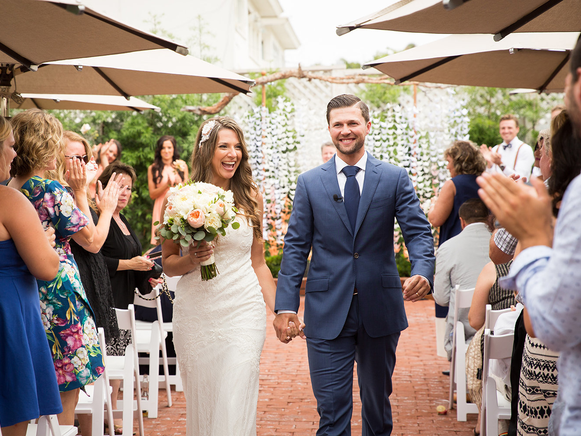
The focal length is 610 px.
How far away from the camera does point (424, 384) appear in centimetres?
641

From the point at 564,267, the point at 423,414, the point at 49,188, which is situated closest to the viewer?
the point at 564,267

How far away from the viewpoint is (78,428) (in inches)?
188

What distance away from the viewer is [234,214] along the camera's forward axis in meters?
3.73

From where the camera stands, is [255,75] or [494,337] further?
[255,75]

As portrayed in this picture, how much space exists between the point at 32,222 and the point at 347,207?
1840 millimetres

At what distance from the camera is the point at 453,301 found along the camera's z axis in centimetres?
575

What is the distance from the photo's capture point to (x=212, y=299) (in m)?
3.79

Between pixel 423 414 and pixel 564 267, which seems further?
pixel 423 414

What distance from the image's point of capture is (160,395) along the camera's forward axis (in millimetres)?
6267

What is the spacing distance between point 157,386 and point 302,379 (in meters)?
1.72

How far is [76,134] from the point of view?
4913mm

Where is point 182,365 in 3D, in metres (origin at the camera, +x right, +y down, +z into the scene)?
(-0.68, 0.93, 3.83)

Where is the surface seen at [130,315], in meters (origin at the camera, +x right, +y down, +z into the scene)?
(-1.29, 0.79, 4.90)

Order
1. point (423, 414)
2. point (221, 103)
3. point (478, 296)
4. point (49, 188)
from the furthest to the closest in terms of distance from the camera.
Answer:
1. point (221, 103)
2. point (423, 414)
3. point (478, 296)
4. point (49, 188)

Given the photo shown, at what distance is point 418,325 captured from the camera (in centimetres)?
906

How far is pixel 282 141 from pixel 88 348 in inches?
356

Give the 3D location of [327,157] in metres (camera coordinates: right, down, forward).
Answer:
(0.64, -1.04, 10.52)

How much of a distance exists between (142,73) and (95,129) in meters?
8.14

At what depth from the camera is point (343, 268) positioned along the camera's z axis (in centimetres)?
376

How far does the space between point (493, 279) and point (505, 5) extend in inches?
76.5

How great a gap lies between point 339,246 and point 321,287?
0.90 ft

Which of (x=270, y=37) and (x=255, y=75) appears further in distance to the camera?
(x=270, y=37)
